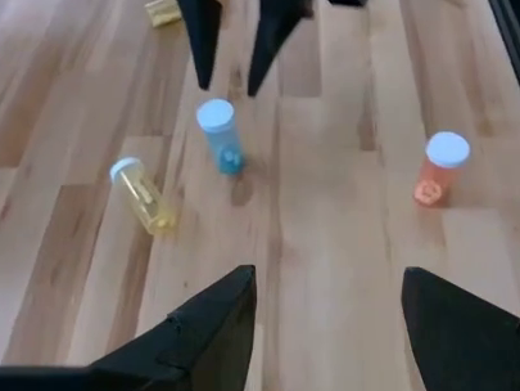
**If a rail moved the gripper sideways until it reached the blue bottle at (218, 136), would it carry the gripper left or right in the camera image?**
left

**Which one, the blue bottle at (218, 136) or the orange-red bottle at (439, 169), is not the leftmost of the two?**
the orange-red bottle

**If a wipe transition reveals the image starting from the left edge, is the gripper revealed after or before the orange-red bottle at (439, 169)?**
before

